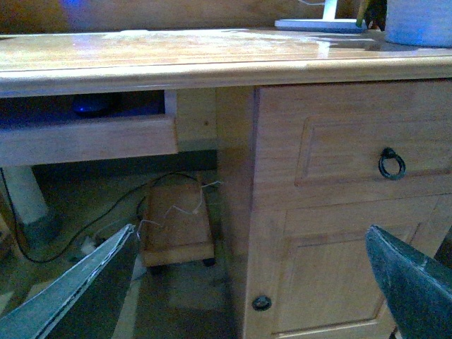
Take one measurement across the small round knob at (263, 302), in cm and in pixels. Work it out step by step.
Real size ~ 4.0 cm
Endpoints: (252, 302), (271, 302)
Size in the image = 271 - 252 = 19 px
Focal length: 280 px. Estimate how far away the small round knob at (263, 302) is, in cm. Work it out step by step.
Distance from the camera = focal length * real size / size in the image = 280 * 4.0 / 19 = 58.9 cm
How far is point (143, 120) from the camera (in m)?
0.34
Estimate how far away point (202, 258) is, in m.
1.09
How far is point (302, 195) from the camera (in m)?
0.43
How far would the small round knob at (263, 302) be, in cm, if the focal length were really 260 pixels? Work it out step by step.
Distance from the camera = focal length * real size / size in the image = 260 * 4.0 / 19 = 54.7 cm
